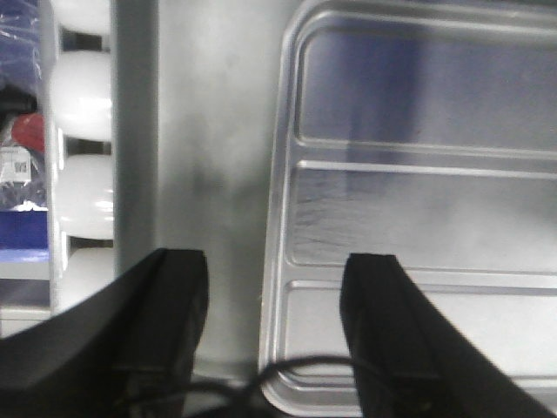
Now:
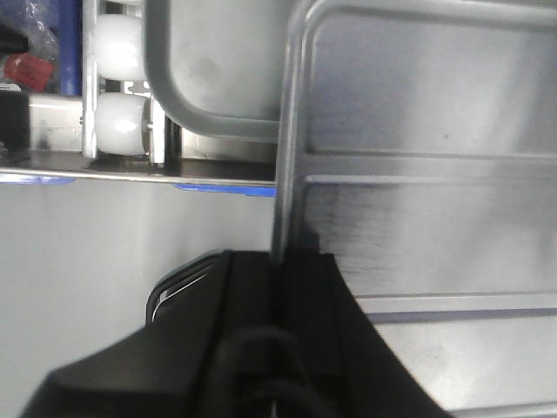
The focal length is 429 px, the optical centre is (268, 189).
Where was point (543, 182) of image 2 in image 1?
[513, 201]
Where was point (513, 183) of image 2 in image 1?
[484, 202]
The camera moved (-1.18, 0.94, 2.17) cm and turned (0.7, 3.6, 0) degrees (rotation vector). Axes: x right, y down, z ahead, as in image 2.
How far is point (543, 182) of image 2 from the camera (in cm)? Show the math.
In image 1: (513, 201)
Lens distortion: small
With the camera's turn undone = (513, 201) rotated by (-0.7, -3.6, 0) degrees = (479, 206)
Shift in x = 479 - 543 = -64 px
Pixels from centre = 479 - 268 = 211 px
Depth = (focal length · move right - pixels from centre · move ahead) / shift = (429 · (-1.18) - 211 · 2.17) / (-64) = (-506.22 - 457.87) / (-64) = -964.09 / (-64) = 15.1 cm
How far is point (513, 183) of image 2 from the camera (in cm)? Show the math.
In image 1: (484, 202)
Lens distortion: small
With the camera's turn undone = (484, 202) rotated by (-0.7, -3.6, 0) degrees = (451, 207)
Shift in x = 451 - 513 = -62 px
Pixels from centre = 451 - 268 = 183 px
Depth = (focal length · move right - pixels from centre · move ahead) / shift = (429 · (-1.18) - 183 · 2.17) / (-62) = (-506.22 - 397.11) / (-62) = -903.33 / (-62) = 14.6 cm
